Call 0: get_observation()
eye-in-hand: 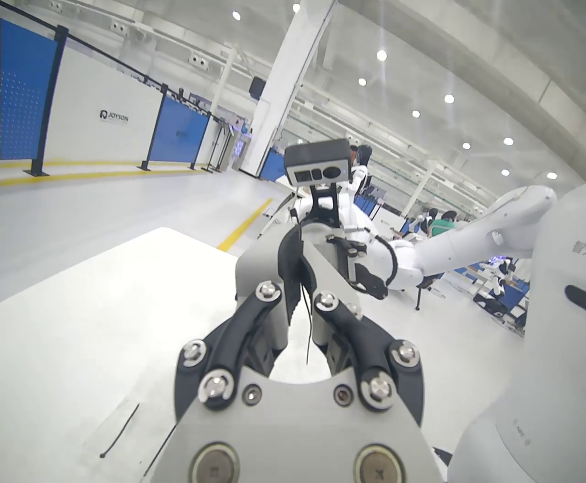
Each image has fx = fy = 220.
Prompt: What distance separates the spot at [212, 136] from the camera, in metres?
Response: approximately 4.08 m

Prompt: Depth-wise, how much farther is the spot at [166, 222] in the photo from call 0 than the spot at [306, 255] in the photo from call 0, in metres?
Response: approximately 1.82 m

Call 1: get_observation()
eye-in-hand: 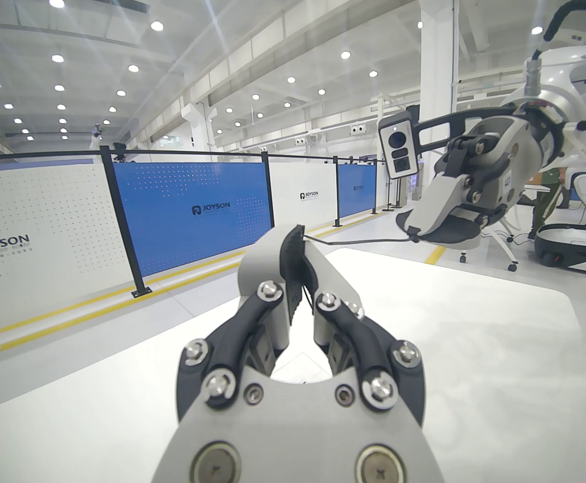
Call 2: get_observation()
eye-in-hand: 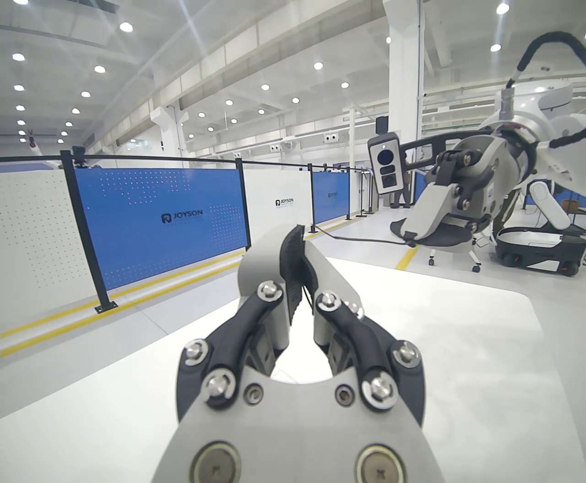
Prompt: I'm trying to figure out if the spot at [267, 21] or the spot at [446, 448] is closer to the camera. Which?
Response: the spot at [446, 448]

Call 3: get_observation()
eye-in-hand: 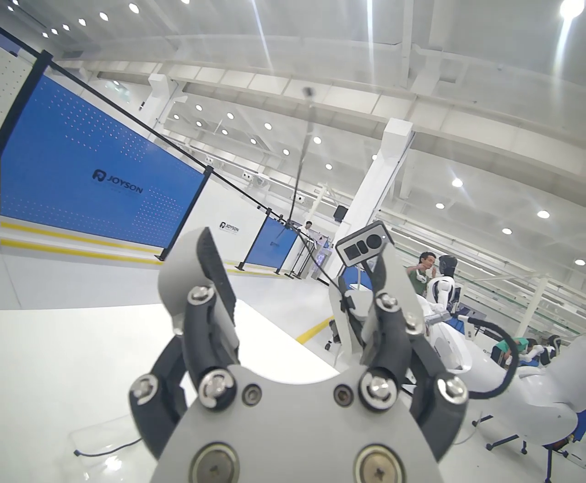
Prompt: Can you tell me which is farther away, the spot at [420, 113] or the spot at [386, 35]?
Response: the spot at [420, 113]

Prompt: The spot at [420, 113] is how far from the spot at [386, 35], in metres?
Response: approximately 1.38 m

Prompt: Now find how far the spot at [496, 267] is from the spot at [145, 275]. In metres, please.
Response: approximately 6.47 m

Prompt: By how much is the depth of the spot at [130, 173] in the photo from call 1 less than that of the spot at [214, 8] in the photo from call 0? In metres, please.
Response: 2.23 m

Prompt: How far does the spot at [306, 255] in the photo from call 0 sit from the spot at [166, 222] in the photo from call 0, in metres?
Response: approximately 2.19 m

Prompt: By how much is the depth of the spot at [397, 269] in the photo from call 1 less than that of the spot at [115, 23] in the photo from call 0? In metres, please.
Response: 2.82 m

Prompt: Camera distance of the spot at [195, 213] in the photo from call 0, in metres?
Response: approximately 2.41 m

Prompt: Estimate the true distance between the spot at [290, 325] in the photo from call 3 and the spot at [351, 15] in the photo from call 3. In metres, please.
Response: approximately 4.62 m

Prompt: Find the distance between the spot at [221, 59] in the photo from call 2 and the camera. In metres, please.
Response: approximately 3.98 m

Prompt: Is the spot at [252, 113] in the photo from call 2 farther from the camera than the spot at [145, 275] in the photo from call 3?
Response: yes

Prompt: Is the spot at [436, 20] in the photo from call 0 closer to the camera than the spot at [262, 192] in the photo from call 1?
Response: no

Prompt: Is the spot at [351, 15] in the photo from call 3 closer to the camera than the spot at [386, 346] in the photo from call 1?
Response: no

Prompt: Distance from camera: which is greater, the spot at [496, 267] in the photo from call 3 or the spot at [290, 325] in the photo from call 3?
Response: the spot at [496, 267] in the photo from call 3

